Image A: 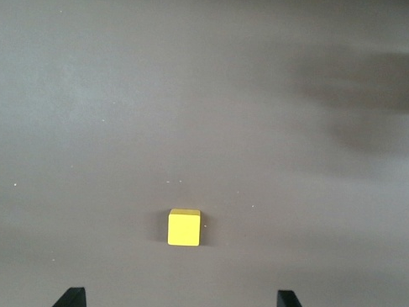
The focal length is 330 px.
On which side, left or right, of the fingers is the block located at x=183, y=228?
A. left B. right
A
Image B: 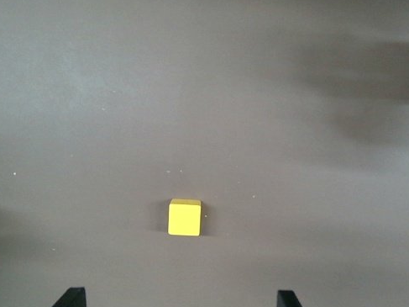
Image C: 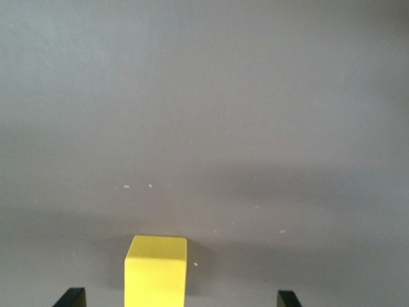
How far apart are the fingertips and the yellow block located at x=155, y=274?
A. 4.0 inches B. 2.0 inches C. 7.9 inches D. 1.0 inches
A
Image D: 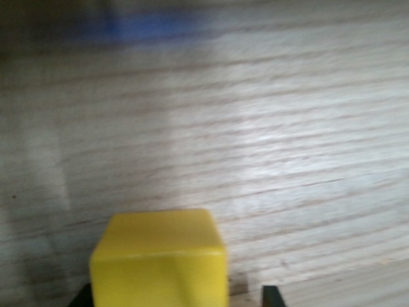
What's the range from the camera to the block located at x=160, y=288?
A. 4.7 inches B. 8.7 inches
A
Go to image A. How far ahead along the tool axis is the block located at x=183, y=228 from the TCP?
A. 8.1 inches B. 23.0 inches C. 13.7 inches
C
